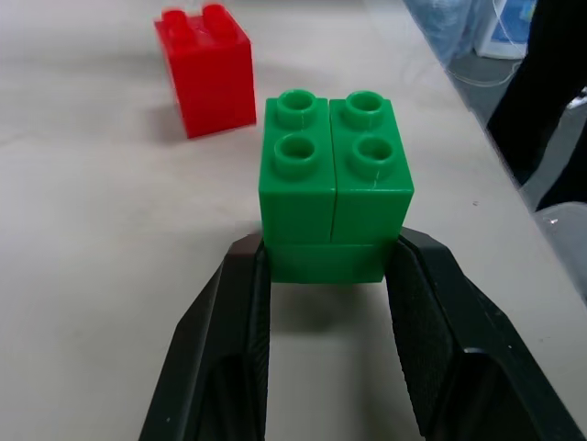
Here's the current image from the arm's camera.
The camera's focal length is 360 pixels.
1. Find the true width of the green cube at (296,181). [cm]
1.7 cm
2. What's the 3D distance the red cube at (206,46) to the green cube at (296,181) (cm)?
8.8 cm
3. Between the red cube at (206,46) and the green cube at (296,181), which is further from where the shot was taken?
the red cube
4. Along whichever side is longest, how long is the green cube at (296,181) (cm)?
3.9 cm
